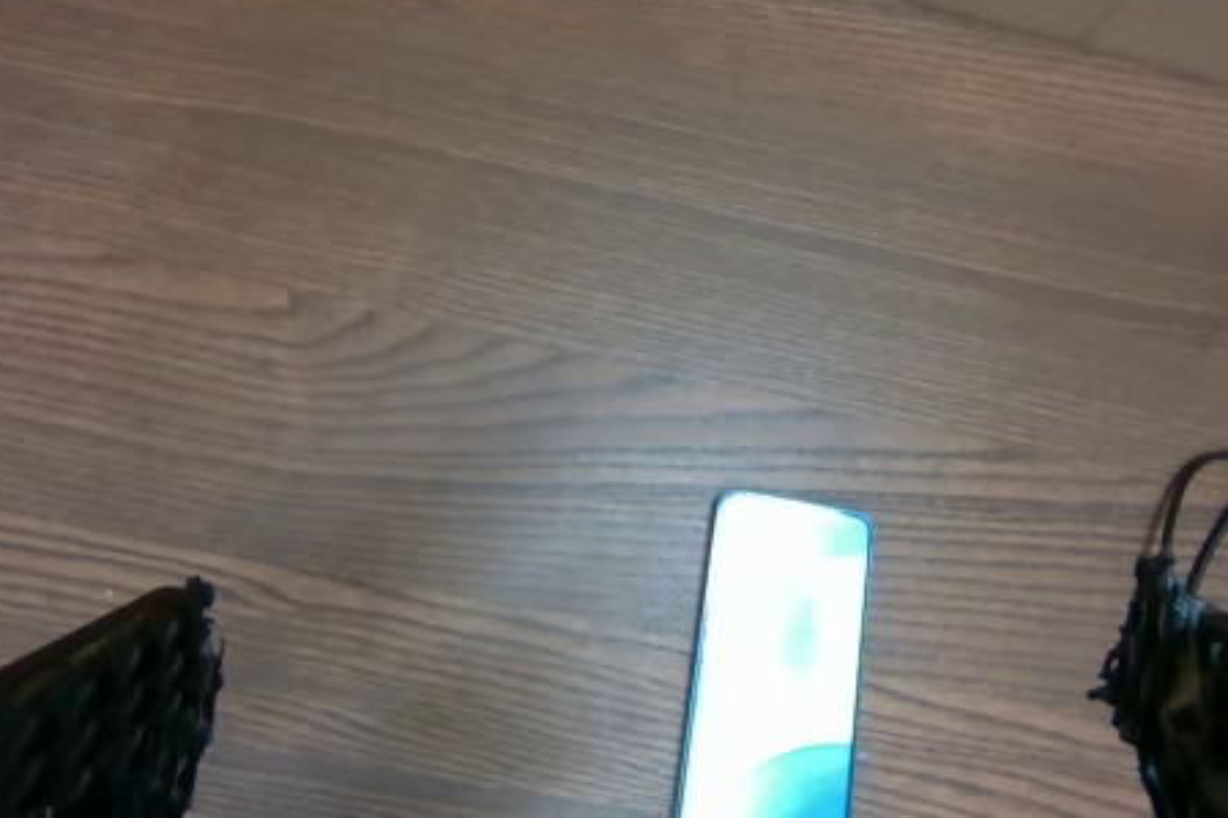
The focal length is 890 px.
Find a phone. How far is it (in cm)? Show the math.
Location: (767, 761)
Opposite edges: (698, 652), (861, 673)
Span in the image = √((861 - 698)² + (673 - 652)²) = 164 px
True span ≈ 7.5 cm
Distance = focal length × true span / span in the image = 890 × 7.5 / 164 = 40.7 cm
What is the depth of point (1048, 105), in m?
0.52
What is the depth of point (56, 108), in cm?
43.1
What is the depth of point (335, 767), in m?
0.36
